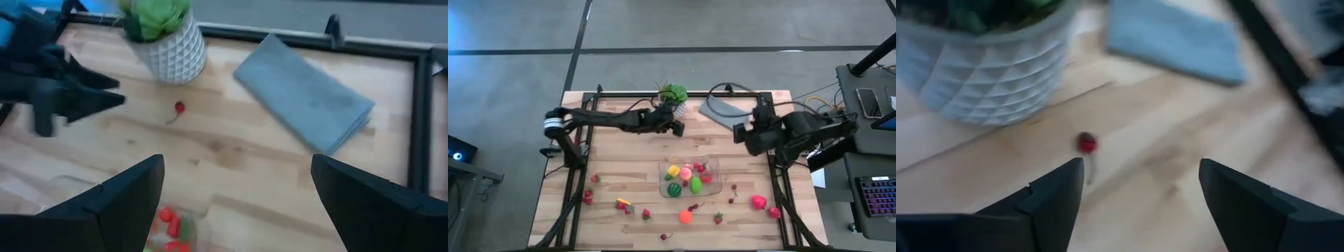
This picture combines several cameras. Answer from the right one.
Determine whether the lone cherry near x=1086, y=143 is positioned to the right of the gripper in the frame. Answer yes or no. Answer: no
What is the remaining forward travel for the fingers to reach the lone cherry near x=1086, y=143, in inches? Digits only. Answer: 4.3
